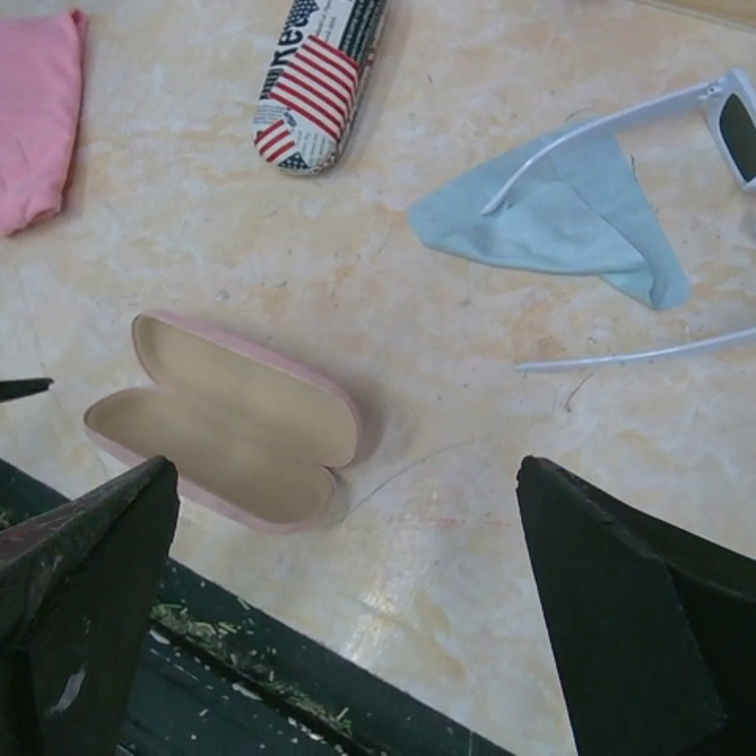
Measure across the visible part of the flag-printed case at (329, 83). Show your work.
True size ≈ 6.2 cm
Opposite edges: (271, 64), (361, 94)
Apparent size = √((361 − 271)² + (94 − 64)²) = 95 px
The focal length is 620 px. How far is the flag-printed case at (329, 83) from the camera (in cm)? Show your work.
Depth = focal length × true size / apparent size = 620 × 6.2 / 95 = 40.5 cm
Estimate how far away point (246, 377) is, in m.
0.388
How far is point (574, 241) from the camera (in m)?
0.362
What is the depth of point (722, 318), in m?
0.341
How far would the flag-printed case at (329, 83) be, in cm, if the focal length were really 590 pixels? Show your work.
Depth = focal length × true size / apparent size = 590 × 6.2 / 95 = 38.5 cm
